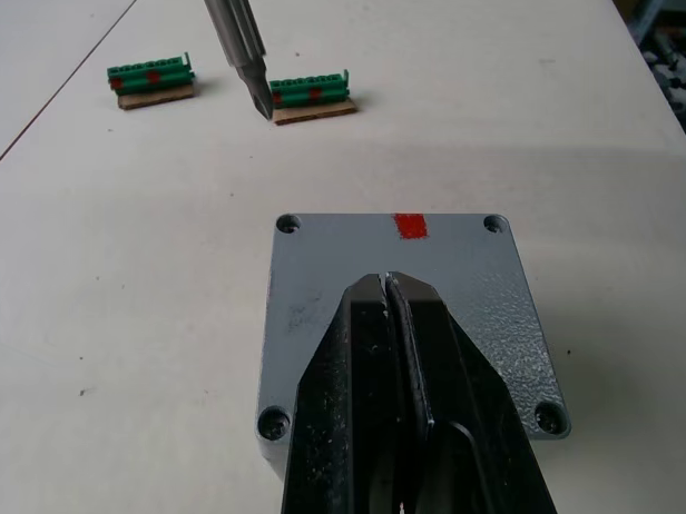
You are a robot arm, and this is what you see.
[request] The surface at 32,279 — depth? Roughly is fine.
[reply] 8 inches
[request] I'd like the distance from the camera to the surface at 646,139. Roughly is fine.
[reply] 10 inches
[request] What depth does the camera see the surface at 92,207 at? Roughly is fine.
[reply] 9 inches
